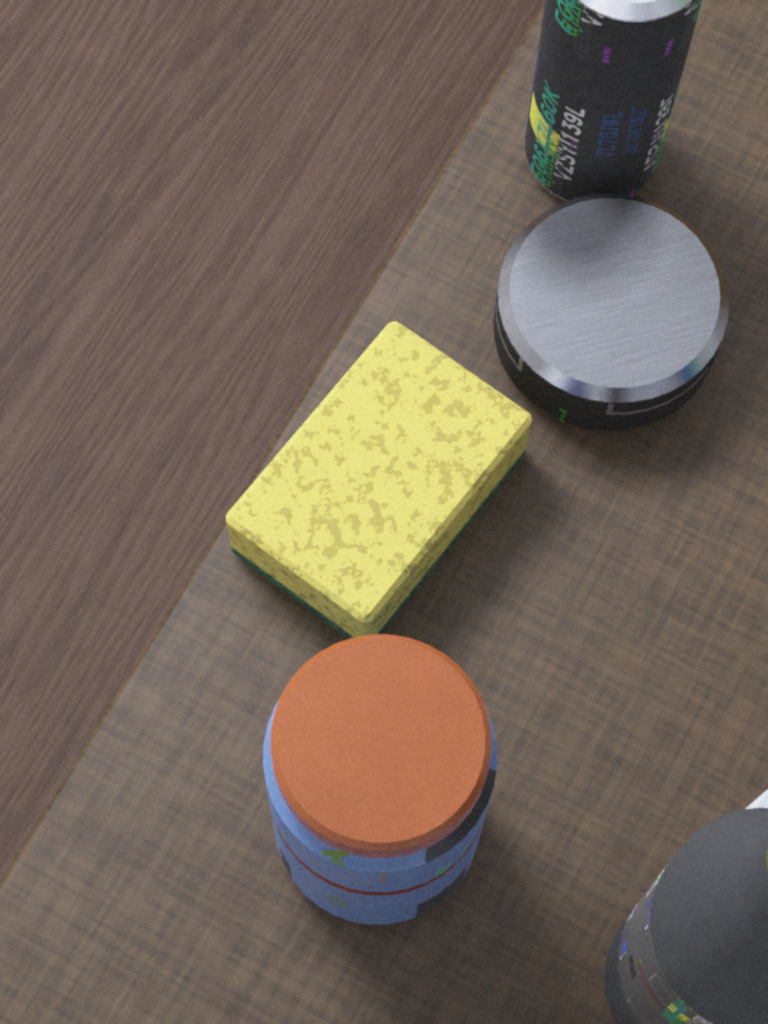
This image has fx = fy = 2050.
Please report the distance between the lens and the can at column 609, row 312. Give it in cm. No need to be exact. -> 74cm
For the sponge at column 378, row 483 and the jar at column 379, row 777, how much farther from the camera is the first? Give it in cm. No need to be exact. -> 13cm
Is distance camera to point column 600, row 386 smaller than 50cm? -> No
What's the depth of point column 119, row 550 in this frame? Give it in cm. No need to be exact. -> 143cm
